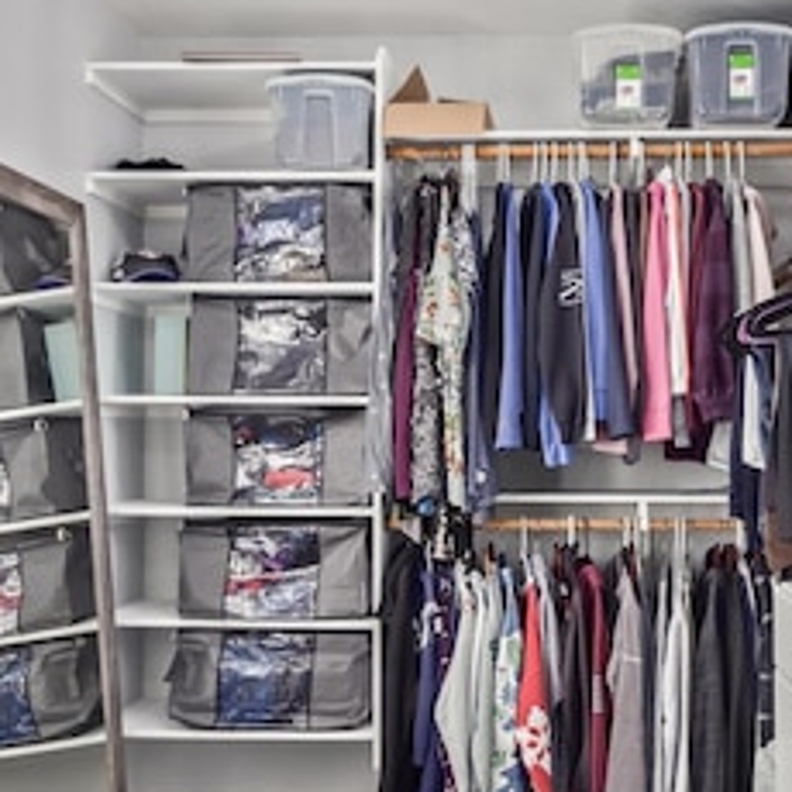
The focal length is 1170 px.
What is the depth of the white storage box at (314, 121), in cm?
335.2
